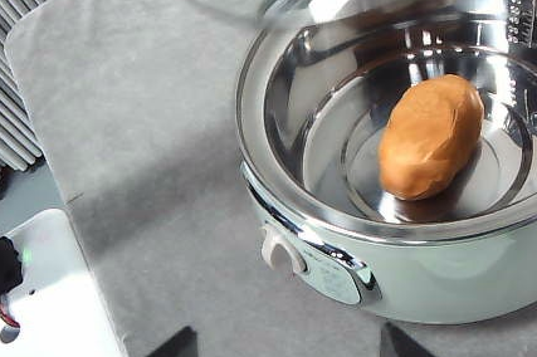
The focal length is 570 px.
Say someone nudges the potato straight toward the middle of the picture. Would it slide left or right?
left

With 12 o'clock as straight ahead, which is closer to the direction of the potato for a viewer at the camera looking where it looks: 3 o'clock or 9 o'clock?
3 o'clock

